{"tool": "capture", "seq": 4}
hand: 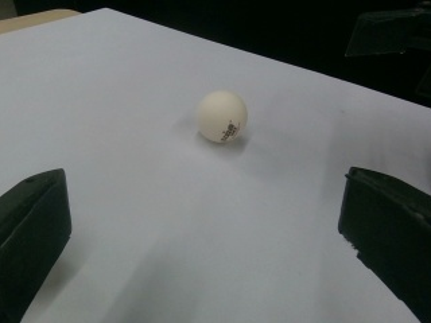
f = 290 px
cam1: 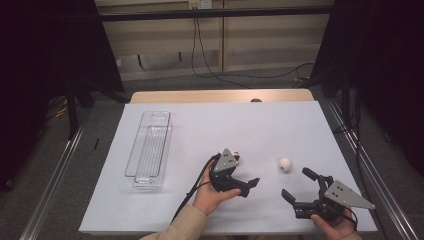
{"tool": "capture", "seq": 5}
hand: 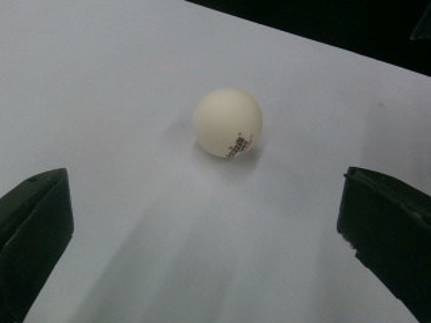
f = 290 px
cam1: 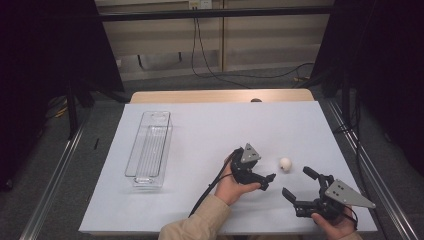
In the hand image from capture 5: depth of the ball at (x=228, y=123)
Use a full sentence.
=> By my estimate, the ball at (x=228, y=123) is 151 mm from the camera.
